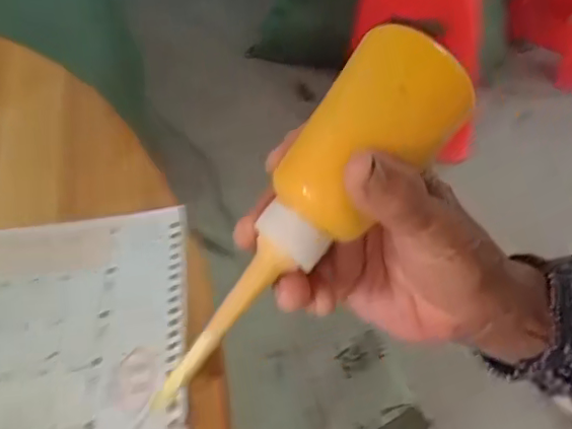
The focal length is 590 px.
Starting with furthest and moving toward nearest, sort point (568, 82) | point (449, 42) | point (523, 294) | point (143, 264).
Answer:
1. point (568, 82)
2. point (449, 42)
3. point (143, 264)
4. point (523, 294)

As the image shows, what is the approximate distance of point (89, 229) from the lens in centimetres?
36.7

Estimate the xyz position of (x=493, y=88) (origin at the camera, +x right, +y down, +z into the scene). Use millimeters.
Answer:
(596, -362, 1706)

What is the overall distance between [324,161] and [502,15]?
1.581 meters

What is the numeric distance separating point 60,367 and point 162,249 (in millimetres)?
90

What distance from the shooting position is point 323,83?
2.115 meters

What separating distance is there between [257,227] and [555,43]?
169.8cm

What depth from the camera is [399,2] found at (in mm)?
1311

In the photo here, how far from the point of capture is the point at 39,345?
301mm

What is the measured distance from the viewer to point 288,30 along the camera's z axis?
156.5 centimetres

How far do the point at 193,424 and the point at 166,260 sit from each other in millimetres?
106

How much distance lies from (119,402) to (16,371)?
5.7 cm

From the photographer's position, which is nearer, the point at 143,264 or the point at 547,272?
the point at 547,272

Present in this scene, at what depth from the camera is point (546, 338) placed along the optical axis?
0.295 metres

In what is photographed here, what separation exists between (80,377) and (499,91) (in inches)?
64.75

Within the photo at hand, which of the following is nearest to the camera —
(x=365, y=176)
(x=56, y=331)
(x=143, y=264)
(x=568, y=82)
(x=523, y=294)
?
(x=365, y=176)

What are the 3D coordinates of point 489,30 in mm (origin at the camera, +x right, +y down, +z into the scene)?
(552, -498, 1605)

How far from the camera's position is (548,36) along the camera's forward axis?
5.468 feet

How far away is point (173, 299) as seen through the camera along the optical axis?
325 millimetres

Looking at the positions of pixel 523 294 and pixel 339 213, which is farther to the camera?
pixel 523 294

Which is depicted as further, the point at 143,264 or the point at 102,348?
the point at 143,264

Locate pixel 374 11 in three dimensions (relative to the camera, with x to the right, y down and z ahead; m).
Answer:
(0.196, -0.447, 1.301)

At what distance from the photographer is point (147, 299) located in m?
0.327
